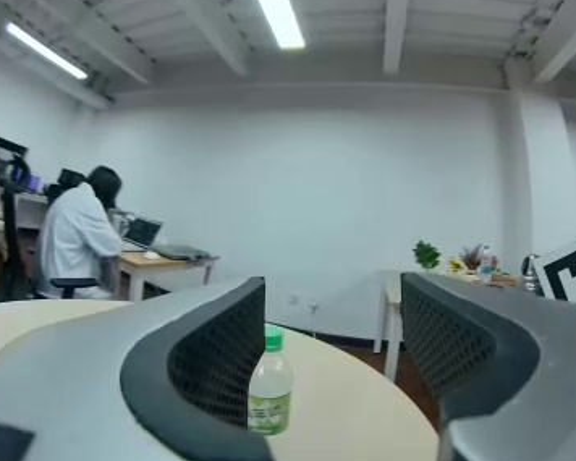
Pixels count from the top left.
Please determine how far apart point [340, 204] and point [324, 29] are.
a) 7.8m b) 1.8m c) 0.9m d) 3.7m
b
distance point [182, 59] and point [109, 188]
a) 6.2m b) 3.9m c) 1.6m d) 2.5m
d
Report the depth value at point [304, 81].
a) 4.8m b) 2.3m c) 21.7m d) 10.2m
b
